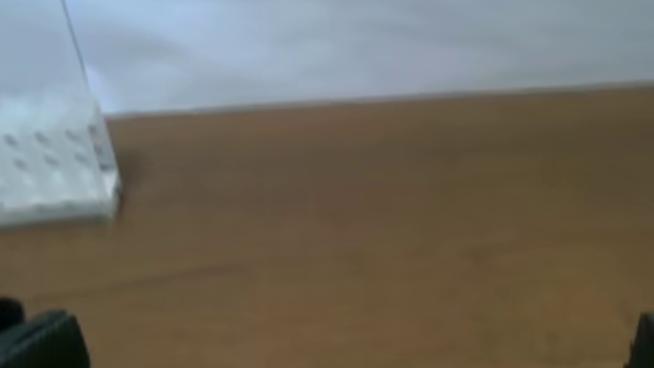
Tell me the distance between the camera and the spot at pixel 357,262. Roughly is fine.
42 cm
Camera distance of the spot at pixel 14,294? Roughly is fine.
40 cm
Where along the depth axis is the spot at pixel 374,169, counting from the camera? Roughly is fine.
52 cm
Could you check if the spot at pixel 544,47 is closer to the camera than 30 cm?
no
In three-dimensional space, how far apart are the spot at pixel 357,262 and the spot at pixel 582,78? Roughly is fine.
41 cm
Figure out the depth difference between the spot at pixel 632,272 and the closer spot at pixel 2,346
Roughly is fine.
31 cm
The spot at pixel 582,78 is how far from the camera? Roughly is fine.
65 cm
